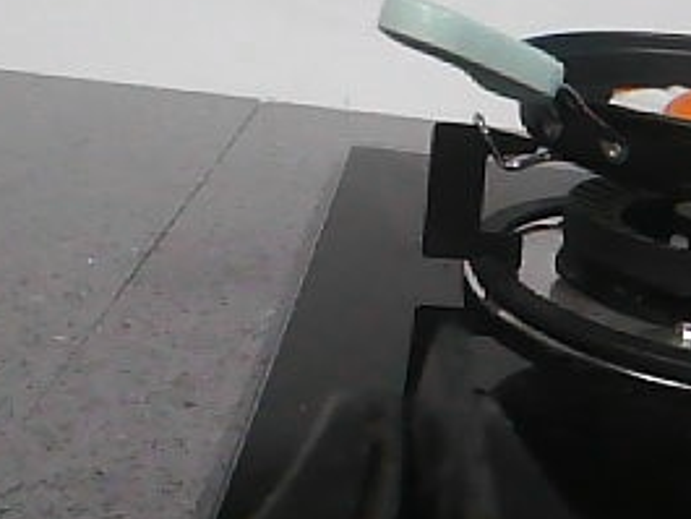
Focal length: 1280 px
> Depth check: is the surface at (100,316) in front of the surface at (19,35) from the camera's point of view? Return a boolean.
true
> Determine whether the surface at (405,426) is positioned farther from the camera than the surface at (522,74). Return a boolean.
false
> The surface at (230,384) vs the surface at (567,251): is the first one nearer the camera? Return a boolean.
true
